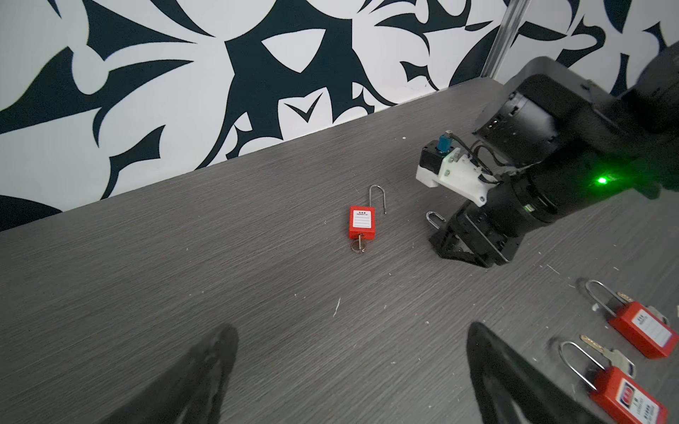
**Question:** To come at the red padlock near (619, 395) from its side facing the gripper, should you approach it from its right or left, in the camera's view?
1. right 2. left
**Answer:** 2

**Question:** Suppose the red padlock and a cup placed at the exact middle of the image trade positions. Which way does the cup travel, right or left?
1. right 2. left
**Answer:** 1

